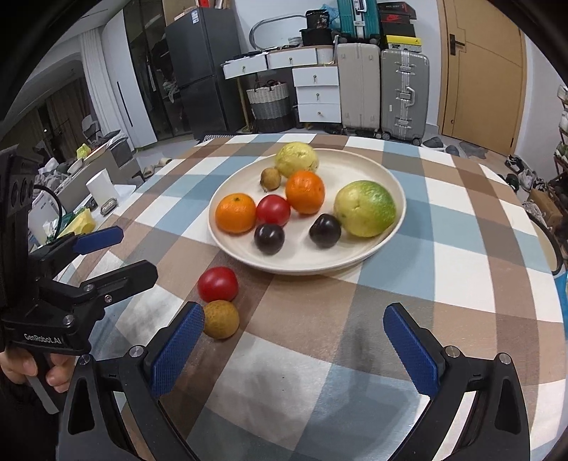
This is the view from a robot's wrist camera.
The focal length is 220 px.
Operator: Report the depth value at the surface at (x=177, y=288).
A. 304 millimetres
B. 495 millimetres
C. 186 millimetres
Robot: C.
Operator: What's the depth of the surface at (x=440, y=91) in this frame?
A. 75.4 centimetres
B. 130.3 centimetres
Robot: B.
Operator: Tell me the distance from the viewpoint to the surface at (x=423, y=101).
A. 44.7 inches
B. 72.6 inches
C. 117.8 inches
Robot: A.
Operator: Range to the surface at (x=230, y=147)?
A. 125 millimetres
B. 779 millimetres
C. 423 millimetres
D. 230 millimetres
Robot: C.
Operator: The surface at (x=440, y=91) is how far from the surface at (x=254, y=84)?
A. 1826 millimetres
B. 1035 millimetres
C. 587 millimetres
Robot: A.
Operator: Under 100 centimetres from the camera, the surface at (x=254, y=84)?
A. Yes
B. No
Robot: B.
